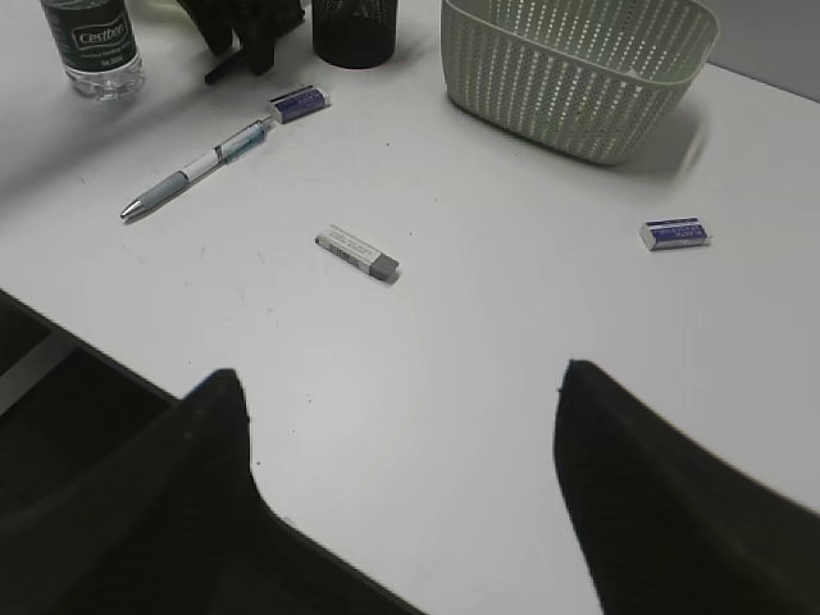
[request] Determine the left-right offset of the basket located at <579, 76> from the fingertips.
A: left 130 mm
B: right 130 mm
[reply] B
[request] Relative to the gripper, how far over to the left or right is the blue-and-white eraser located at <687, 231>?
A: left 210 mm
B: right 210 mm
[reply] B
[request] To aim the TCP right at the basket, is that up or down in the image?
A: down
B: up
[reply] B
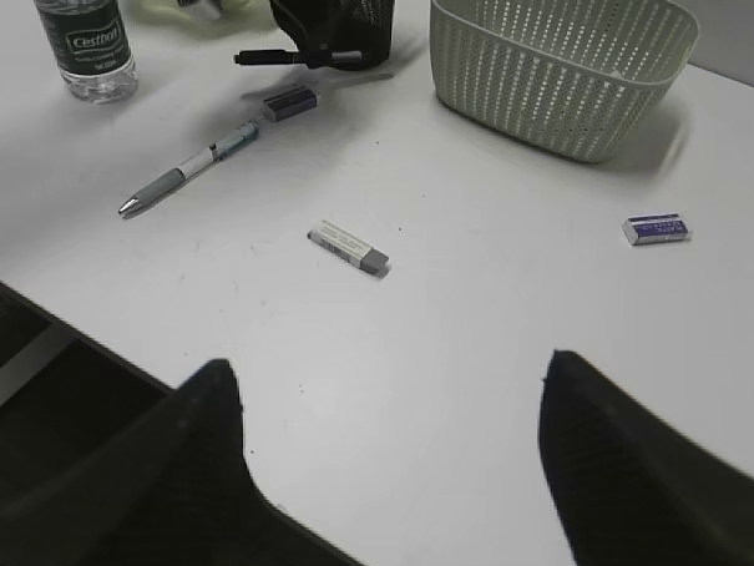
[request] Determine the left-right offset of the basket located at <563, 75> from the fingertips.
A: left 132 mm
B: right 132 mm
[reply] B
[request] Relative to the gripper, how far over to the left or right is the blue-and-white eraser located at <668, 227>?
A: left 213 mm
B: right 213 mm
[reply] B
[request] To aim the TCP right at the basket located at <563, 75>, is that up or down in the image?
A: down
B: up
[reply] B
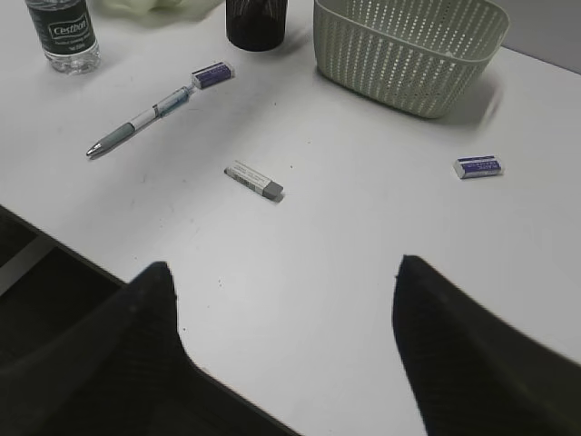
[request] Determine the left-right offset of the blue-and-white eraser located at <485, 165> from the fingertips.
A: right 211 mm
B: left 211 mm
[reply] A
[request] Relative to the gripper, how far over to the left or right is the basket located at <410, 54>?
A: left 133 mm
B: right 133 mm
[reply] B
[request] To aim the TCP right at the basket, is that up or down in the image?
A: up
B: down
[reply] A
